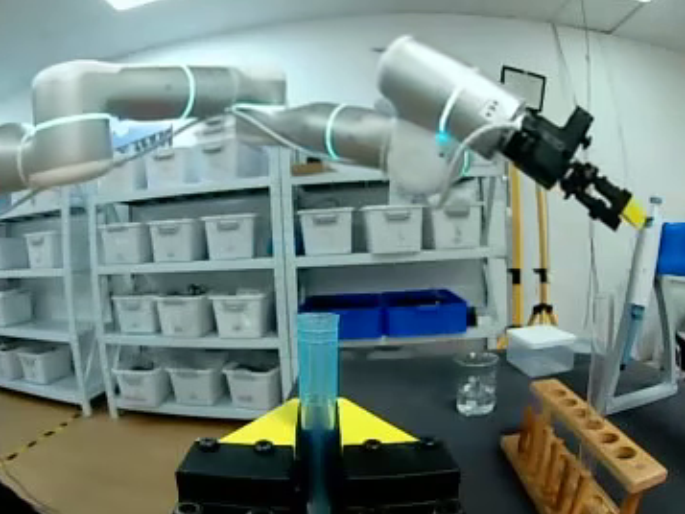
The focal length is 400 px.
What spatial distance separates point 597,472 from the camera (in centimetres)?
33.5

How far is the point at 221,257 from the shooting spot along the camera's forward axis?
82.34 inches

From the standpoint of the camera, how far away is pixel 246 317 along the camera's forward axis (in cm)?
204.6

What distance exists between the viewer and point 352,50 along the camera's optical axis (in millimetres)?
2506

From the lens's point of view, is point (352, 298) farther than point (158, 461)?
Yes

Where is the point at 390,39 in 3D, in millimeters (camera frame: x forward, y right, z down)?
(2490, 345, -1492)

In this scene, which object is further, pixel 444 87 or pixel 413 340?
pixel 413 340

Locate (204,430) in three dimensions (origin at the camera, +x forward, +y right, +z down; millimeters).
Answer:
(2070, -778, 995)

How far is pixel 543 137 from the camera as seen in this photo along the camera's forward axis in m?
0.42

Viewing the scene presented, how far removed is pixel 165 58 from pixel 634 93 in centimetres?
365.7

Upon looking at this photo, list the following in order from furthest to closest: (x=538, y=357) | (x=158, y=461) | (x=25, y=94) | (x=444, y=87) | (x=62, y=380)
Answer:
(x=25, y=94) > (x=62, y=380) > (x=158, y=461) > (x=538, y=357) > (x=444, y=87)

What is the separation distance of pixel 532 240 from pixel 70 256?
2.93 m

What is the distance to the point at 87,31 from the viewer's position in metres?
2.16

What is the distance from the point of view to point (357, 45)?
250.4 centimetres

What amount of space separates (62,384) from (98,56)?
256.0 cm

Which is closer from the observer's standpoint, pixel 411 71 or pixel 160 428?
pixel 411 71

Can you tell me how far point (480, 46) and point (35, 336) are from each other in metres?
3.70

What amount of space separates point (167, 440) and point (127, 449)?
0.24 metres

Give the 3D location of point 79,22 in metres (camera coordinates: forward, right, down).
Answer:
(2.016, -1.794, -1.640)

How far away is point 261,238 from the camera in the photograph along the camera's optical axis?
2235 millimetres

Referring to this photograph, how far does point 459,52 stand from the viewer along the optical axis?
2.47 meters

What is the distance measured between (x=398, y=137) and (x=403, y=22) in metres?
2.47

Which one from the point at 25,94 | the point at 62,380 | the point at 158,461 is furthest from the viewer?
the point at 25,94
